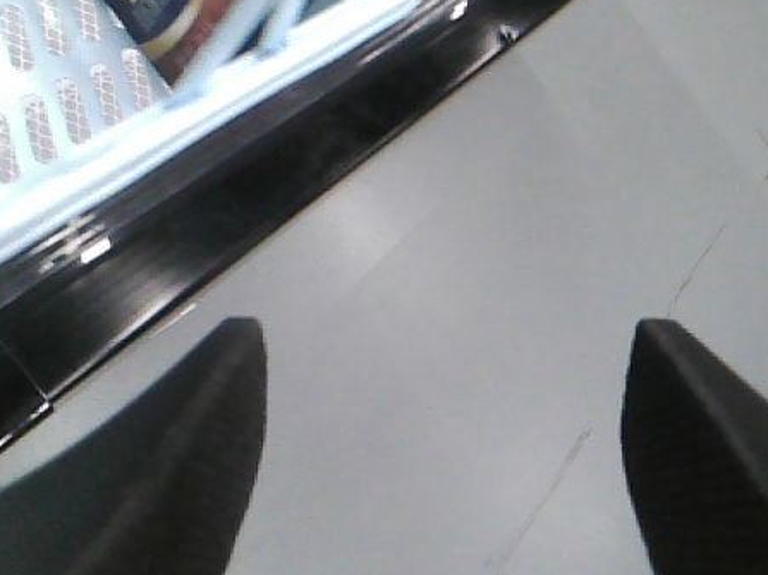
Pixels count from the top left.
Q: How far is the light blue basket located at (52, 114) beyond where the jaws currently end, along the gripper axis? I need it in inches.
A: Roughly 12 inches.
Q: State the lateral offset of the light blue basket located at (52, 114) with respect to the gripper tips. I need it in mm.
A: 195 millimetres to the left.
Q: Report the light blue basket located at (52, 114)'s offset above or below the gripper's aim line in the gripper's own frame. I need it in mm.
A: 60 millimetres down.
